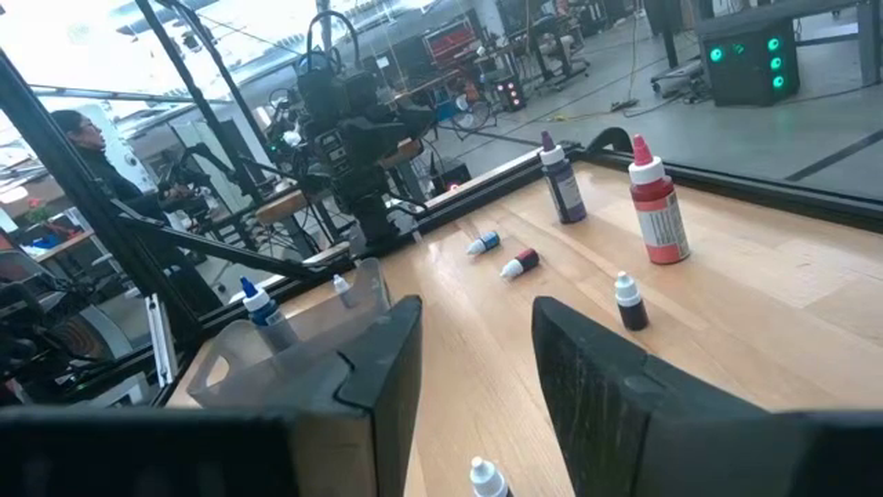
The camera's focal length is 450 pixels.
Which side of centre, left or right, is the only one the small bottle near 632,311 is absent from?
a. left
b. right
a.
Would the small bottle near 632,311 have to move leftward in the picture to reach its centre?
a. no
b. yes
b.
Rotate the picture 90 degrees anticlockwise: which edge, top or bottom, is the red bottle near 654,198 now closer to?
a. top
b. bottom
a.
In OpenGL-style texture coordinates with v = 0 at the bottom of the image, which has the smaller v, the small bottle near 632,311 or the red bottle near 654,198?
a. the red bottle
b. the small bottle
b.
